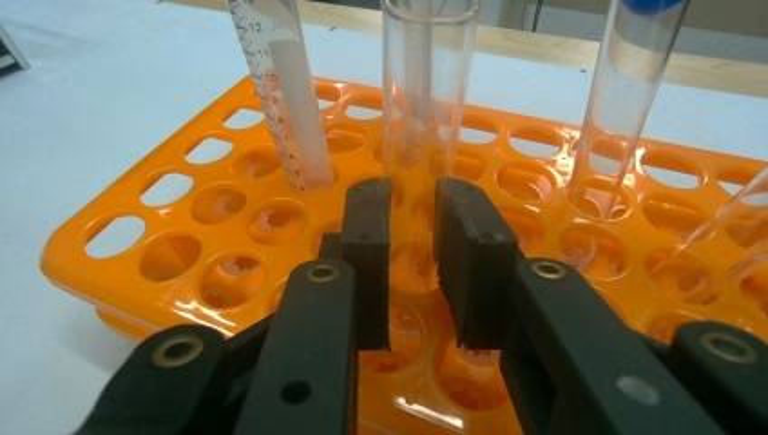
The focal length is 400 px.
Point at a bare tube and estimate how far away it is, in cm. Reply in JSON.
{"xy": [643, 20], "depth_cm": 7.9}
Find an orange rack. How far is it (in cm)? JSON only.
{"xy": [182, 247], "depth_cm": 11.8}
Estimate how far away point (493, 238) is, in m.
0.07
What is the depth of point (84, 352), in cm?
14.5
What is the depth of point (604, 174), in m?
0.11
